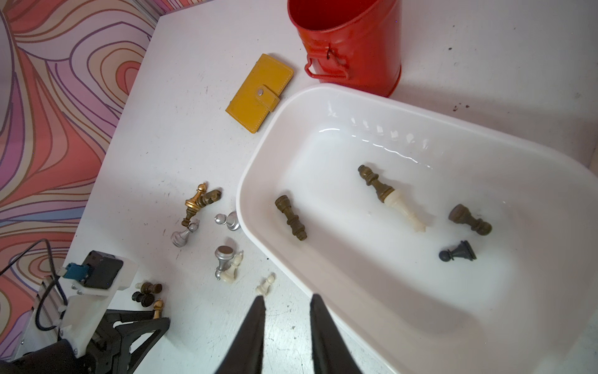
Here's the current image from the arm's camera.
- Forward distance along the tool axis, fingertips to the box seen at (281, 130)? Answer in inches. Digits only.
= 7.3
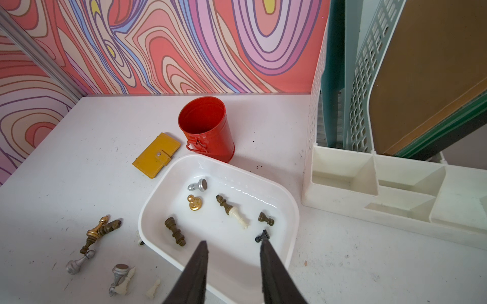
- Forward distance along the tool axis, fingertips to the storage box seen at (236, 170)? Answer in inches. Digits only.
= 7.9
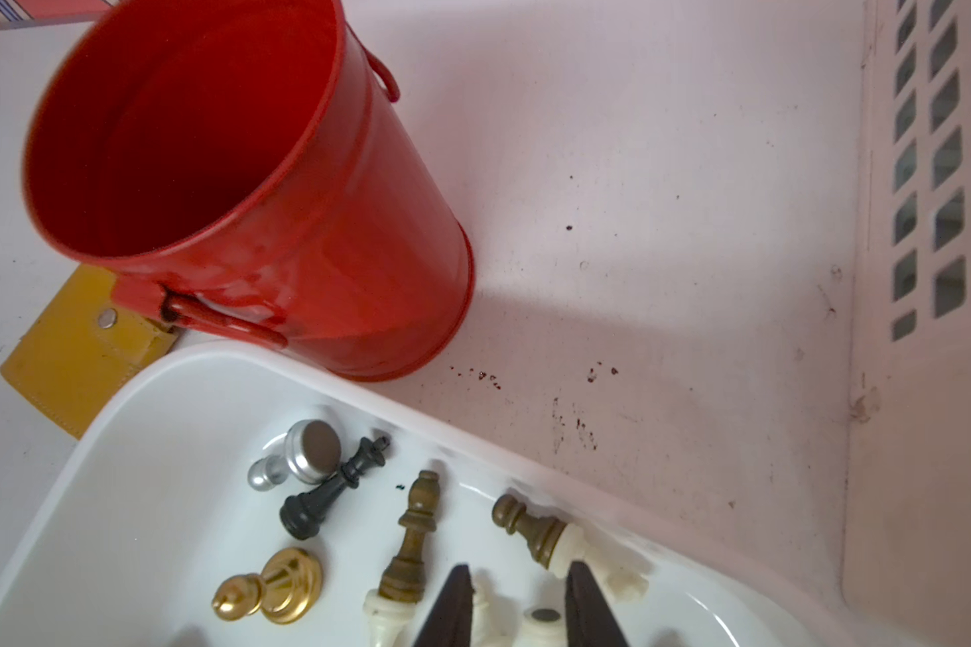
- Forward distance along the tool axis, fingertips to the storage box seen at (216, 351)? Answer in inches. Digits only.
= 2.8
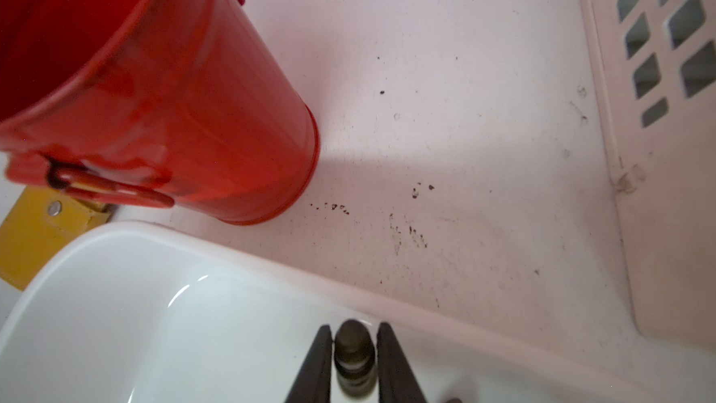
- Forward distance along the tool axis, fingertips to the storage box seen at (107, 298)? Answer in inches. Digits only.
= 1.4
